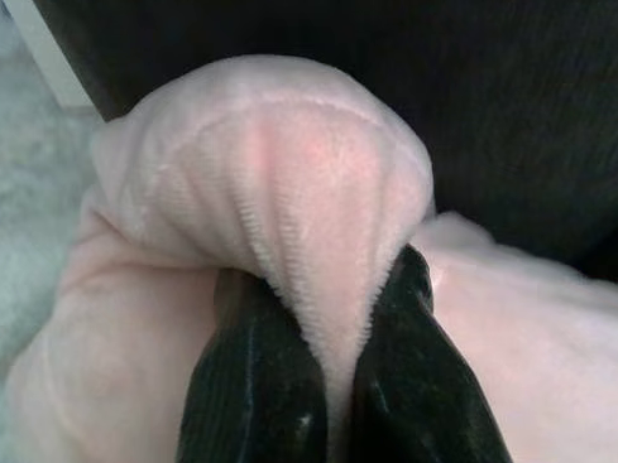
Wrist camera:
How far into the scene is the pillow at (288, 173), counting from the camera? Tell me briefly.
Around 6.5 cm.

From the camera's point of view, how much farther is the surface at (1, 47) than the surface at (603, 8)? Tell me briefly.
Roughly 44.2 cm farther from the camera.

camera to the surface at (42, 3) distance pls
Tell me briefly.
About 12.3 cm from the camera.

